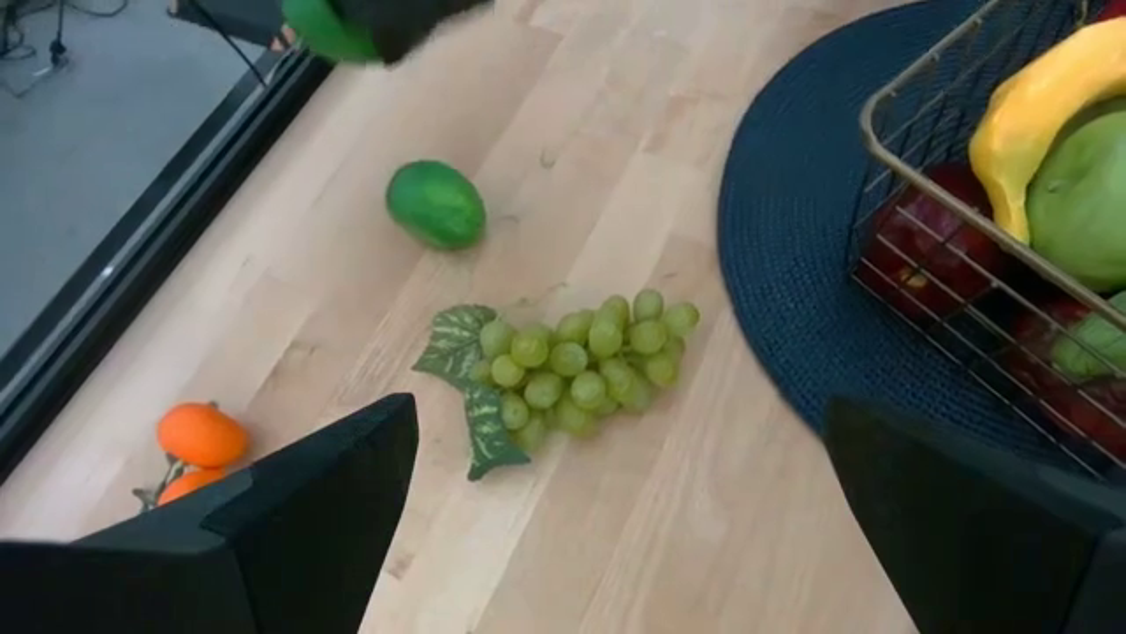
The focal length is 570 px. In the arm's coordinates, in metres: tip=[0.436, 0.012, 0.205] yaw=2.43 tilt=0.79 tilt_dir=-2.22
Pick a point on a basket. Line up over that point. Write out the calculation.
Basket: at (994, 314)
Where the gripper would land: (615, 525)
Gap right in the picture ≈ 0.189 m
Gap up in the picture ≈ 0.092 m
Picture right, in the arm's axes = (cos(yaw), sin(yaw)) = (cos(2.43), sin(2.43)) = (-0.757, 0.653)
Picture up, in the arm's axes = (-sin(yaw), cos(yaw)) = (-0.653, -0.757)
Move = gap right × picture right + gap up × picture up = 0.189 × (-0.757, 0.653) + 0.092 × (-0.653, -0.757) = (-0.203, 0.054) m
New position = tip + move = (0.436, 0.012) + (-0.203, 0.054) = (0.233, 0.066) m
Distance to move = √((-0.203)² + 0.054²) = 0.210 m
Lined up before moving (within 0.02 m)? 0.210 ≥ 0.02, so no
